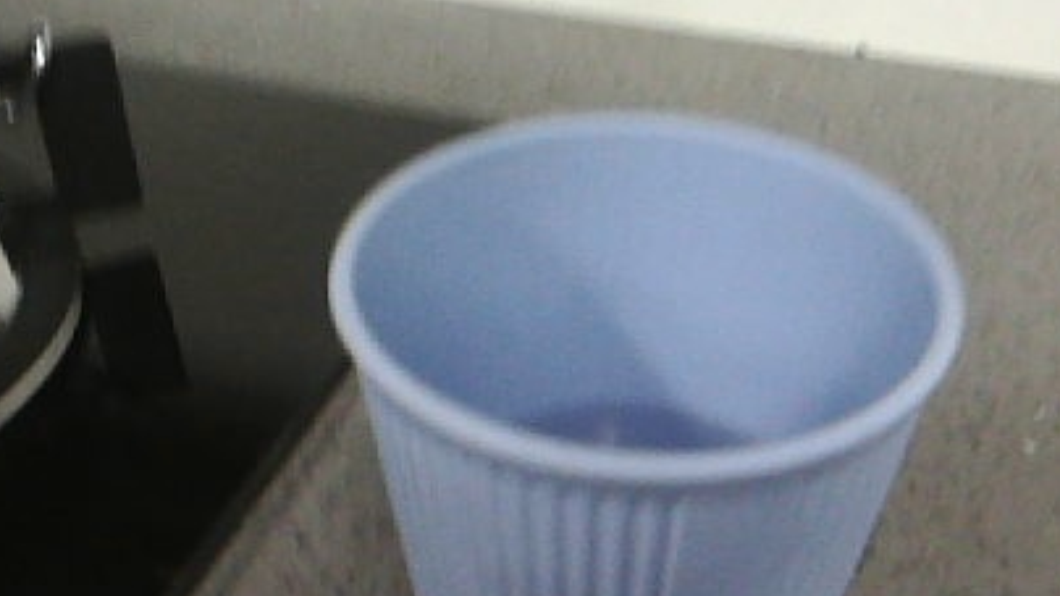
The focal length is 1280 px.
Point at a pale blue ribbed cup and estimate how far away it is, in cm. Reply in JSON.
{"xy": [654, 345], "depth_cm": 22.1}
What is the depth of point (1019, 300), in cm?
34.9
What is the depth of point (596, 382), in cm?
22.4
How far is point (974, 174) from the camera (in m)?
0.398
